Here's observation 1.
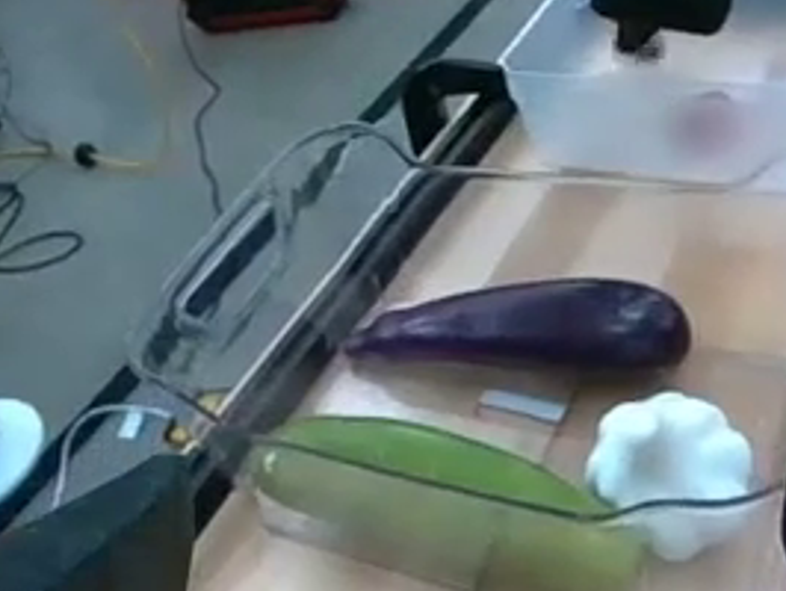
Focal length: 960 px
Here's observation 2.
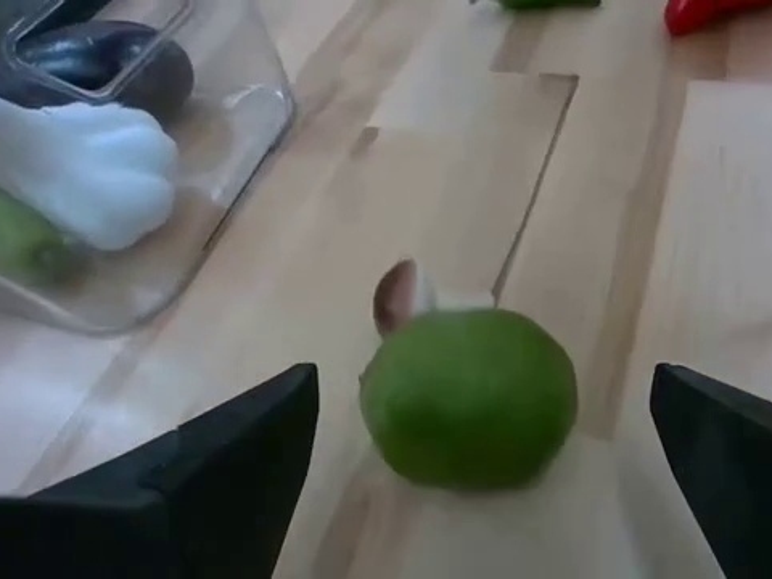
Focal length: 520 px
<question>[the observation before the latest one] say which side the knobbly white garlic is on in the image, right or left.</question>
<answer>right</answer>
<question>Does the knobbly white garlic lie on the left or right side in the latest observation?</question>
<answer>left</answer>
